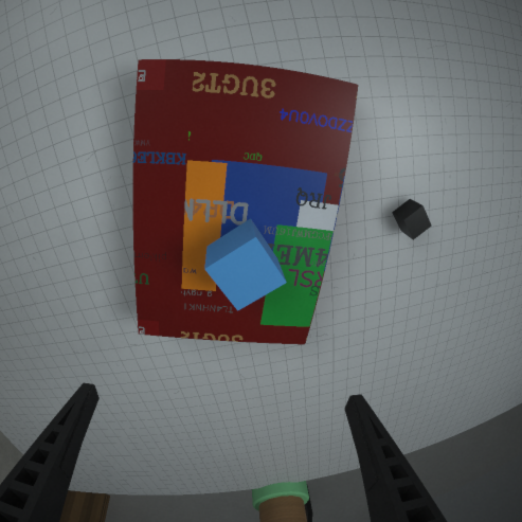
The block at (412, 218): left or right of the hand?
Answer:
right
What is the projected distance from the fingertips to the block at (412, 218) along the approach direction?
Answer:
5.2 inches
What side-to-side motion aligns the claw with the block at (244, 265)?
Answer:
right by 0.4 inches
Gripper-to-point (419, 240) alignment offset, please.
Answer:
right by 6.3 inches, up by 0.2 inches
Relative to the fingertips, is point (74, 270) or the book nearer?
Answer:
the book
How far is point (38, 251) from my fingertips?
Answer:
8.3 inches
